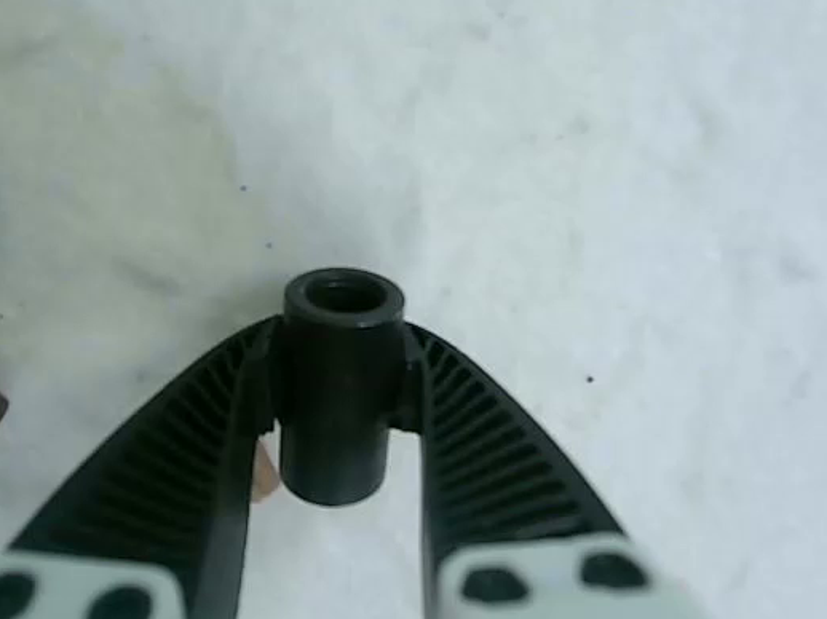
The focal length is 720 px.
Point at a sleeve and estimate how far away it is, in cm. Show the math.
Location: (340, 413)
Opposite edges: (347, 268), (347, 504)
Size in pixels = 504 - 268 = 236 px
Physical size ≈ 4.0 cm
Depth = focal length · physical size / size in pixels = 720 · 4.0 / 236 = 12.2 cm
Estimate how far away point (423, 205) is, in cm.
13.3
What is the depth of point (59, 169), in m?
0.126
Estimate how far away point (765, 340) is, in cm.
14.2
